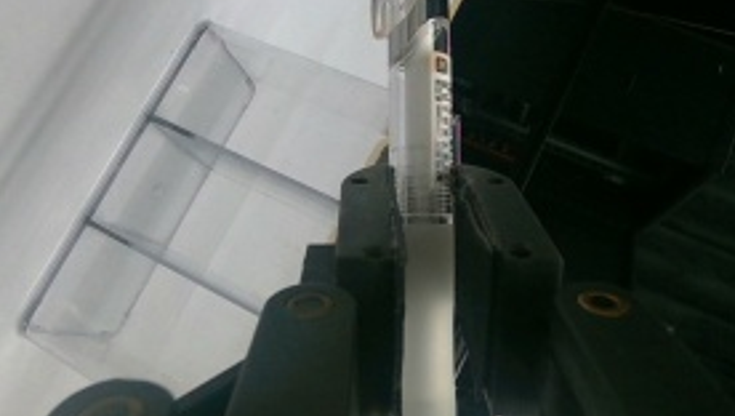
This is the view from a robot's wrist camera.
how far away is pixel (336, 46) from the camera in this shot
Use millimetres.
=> It's about 324 millimetres away.
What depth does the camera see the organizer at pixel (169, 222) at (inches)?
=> 9.6 inches or so.
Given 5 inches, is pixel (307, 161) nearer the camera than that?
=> No.
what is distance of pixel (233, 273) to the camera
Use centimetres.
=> Somewhere near 18.3 centimetres.
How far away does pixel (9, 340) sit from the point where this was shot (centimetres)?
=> Its depth is about 19.1 centimetres.
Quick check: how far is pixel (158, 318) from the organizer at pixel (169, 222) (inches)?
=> Just about 2.2 inches.
